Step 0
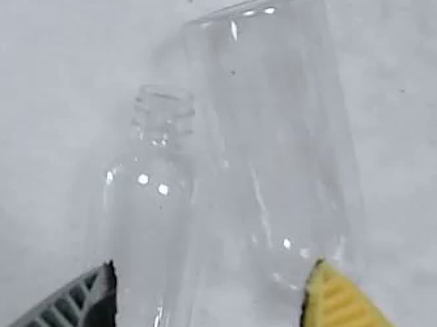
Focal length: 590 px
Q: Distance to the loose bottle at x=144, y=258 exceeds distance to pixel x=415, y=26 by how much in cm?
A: 3.3 centimetres farther.
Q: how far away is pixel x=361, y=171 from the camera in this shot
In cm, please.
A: Somewhere near 21.2 centimetres.
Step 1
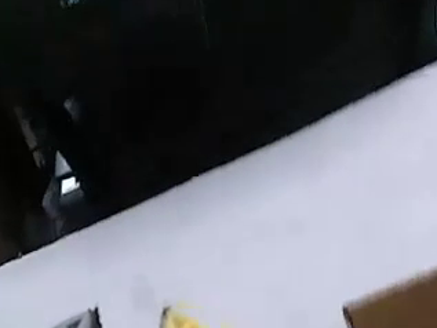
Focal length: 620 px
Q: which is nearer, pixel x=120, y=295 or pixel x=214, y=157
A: Pixel x=120, y=295.
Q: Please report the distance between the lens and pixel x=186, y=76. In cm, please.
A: About 62.4 centimetres.
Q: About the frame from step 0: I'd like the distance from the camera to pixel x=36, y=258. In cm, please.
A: Roughly 24.1 centimetres.
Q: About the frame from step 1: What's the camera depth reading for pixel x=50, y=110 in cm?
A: Approximately 63.1 centimetres.
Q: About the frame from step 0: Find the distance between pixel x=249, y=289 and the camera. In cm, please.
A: The depth is 22.7 centimetres.
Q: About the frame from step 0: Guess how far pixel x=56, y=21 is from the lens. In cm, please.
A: Roughly 21.7 centimetres.
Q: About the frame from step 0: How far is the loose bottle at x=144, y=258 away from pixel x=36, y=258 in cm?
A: I get 4.8 centimetres.
